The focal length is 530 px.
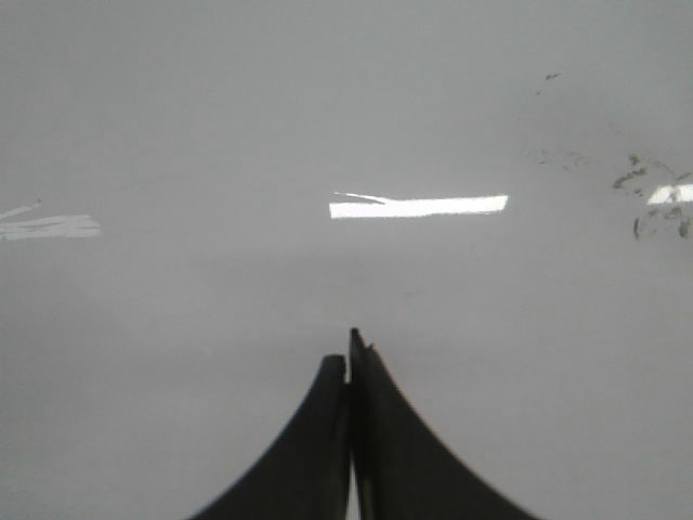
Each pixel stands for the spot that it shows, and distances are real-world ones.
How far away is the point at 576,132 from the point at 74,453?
428mm

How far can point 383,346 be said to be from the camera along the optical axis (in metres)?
0.378

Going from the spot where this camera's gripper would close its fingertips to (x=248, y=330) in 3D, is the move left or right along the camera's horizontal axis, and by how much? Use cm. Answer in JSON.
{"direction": "left", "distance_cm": 7.1}

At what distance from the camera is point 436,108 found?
14.57 inches

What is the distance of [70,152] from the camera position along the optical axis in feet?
1.270

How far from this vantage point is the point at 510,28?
0.366 meters

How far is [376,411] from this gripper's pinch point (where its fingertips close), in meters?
0.028

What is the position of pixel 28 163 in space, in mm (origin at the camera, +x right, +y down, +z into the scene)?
(-228, -61, 390)

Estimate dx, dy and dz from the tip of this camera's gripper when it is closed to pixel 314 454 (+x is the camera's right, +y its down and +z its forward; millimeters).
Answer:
(-7, -3, -41)

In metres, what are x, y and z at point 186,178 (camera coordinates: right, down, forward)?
(-0.112, -0.049, 0.382)

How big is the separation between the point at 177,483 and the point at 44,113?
285mm

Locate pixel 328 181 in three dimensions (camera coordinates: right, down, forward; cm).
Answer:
(-1.0, -4.7, 37.6)

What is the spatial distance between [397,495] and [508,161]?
335mm

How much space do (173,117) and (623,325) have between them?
1.132 feet

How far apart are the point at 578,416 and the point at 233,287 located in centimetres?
25.8

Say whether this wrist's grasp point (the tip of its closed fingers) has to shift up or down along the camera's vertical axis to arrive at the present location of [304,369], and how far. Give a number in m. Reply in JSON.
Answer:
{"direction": "down", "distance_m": 0.056}

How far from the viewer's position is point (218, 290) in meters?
0.383

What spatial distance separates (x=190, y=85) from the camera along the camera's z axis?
379 mm

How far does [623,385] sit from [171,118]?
366mm

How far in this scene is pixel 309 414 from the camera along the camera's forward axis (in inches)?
3.45

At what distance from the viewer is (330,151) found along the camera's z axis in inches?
14.75

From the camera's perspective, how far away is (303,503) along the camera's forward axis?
6.4 centimetres
